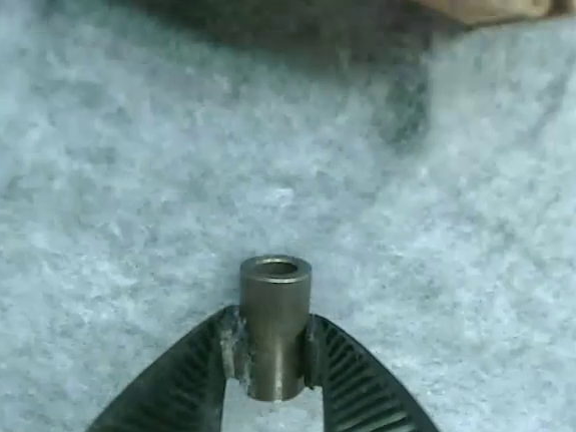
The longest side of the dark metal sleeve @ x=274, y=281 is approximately 3.6 cm.
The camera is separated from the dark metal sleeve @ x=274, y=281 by 10.5 cm.
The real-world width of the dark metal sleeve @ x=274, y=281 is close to 1.4 cm.
